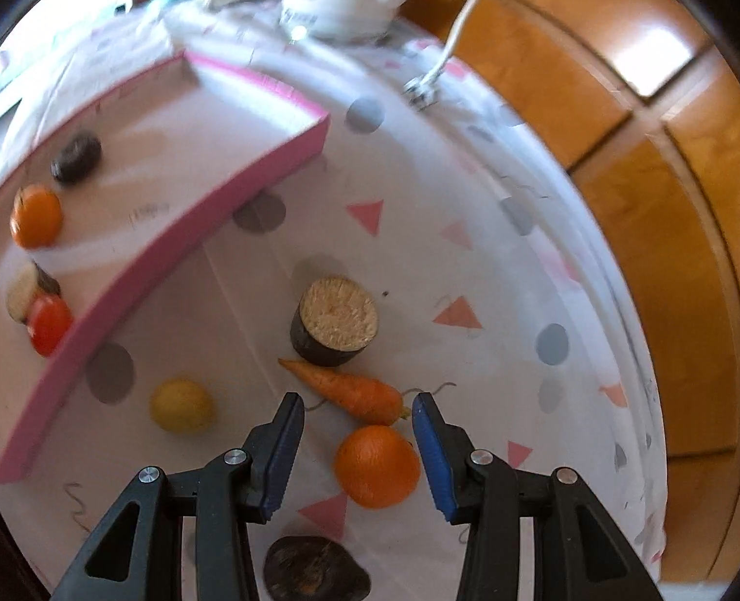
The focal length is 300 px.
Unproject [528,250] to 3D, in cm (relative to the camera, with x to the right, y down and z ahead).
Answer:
(11.4, -3.7, 19.2)

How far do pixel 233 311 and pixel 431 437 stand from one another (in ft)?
0.354

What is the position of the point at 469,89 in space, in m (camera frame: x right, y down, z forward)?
(0.117, -0.247, 0.271)

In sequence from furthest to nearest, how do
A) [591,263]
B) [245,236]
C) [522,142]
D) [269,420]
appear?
[522,142] > [591,263] > [245,236] > [269,420]

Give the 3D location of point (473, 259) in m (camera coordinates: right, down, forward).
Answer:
(0.071, -0.029, 0.197)

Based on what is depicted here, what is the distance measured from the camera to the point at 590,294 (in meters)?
0.216

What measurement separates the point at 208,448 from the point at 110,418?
56 millimetres

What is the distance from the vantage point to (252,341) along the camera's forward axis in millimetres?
136

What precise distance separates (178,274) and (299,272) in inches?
2.60

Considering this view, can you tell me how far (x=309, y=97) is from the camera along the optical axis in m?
0.204

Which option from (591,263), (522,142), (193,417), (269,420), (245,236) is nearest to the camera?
(193,417)

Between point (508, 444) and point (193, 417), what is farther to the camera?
point (508, 444)

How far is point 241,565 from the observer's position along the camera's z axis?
3.6 centimetres

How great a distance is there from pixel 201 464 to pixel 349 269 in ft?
0.419

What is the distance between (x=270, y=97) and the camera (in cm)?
16.6

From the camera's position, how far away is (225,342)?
0.131m

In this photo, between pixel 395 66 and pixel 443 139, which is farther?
pixel 395 66

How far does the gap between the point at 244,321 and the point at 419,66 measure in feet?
1.204

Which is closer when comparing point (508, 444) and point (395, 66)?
point (508, 444)

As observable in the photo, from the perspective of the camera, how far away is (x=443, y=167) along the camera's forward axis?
0.641 ft

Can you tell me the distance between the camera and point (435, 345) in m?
0.169

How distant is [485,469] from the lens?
0.221 ft

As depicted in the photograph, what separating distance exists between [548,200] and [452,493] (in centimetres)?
27.4
